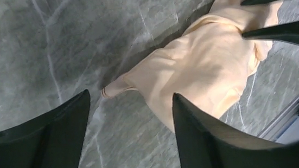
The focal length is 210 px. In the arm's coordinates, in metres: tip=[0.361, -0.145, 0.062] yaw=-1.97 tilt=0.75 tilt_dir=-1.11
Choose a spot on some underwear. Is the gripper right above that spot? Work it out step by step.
Underwear: pixel (205, 64)
Going straight down, the gripper lands at: (104, 75)
Error right in the picture ~ 0.072 m
Error up in the picture ~ 0.013 m
Picture right, in the arm's axes = (cos(yaw), sin(yaw)) = (cos(-1.97), sin(-1.97)) = (-0.389, -0.921)
Picture up, in the arm's axes = (-sin(yaw), cos(yaw)) = (0.921, -0.389)
Move = error right * picture right + error up * picture up = 0.072 * (-0.389, -0.921) + 0.013 * (0.921, -0.389) = (-0.016, -0.071) m
Target = tip + move = (0.361, -0.145) + (-0.016, -0.071) = (0.345, -0.216) m
Distance to move = sqrt((-0.016)**2 + (-0.071)**2) = 0.073 m
Lined up (within 0.02 m)? 0.073 >= 0.02, so no
